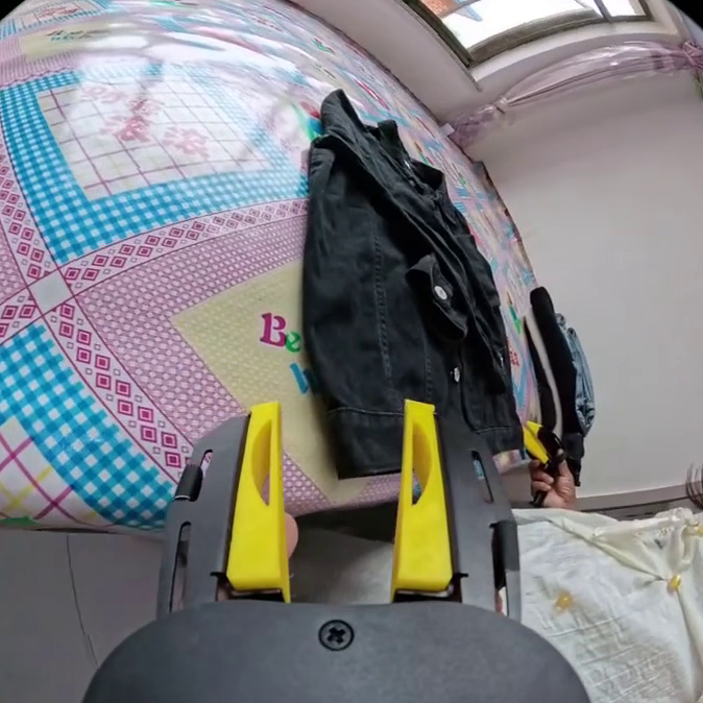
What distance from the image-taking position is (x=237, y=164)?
0.227 meters

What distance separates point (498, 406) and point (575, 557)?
0.914 ft

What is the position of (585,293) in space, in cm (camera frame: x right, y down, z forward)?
(124.9, -37.4, 129.7)

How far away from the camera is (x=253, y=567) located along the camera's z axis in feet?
0.179

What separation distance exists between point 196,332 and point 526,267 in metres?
1.812

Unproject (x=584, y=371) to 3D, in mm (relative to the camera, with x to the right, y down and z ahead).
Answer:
(729, 28, 754)

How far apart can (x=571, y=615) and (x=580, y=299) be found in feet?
5.469

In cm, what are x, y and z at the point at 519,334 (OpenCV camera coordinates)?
(51.1, -7.0, 82.0)

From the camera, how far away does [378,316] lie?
0.275 m

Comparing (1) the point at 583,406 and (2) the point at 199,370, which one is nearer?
(2) the point at 199,370

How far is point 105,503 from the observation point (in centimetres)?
9.6

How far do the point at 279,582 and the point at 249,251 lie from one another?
210mm

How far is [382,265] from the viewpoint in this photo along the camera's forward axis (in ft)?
0.979

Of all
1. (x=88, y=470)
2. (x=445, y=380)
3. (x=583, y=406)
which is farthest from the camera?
(x=583, y=406)

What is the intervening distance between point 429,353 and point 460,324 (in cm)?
6.0

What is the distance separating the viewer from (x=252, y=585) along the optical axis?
0.051m

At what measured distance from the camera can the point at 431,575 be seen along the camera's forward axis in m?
0.054

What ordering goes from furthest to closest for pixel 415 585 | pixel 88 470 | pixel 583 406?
pixel 583 406 > pixel 88 470 > pixel 415 585

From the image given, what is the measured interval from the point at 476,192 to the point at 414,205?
1187 millimetres

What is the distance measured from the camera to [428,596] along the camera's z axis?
52mm

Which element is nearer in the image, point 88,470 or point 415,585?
point 415,585

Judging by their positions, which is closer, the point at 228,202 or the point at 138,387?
the point at 138,387

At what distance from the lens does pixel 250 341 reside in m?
0.189
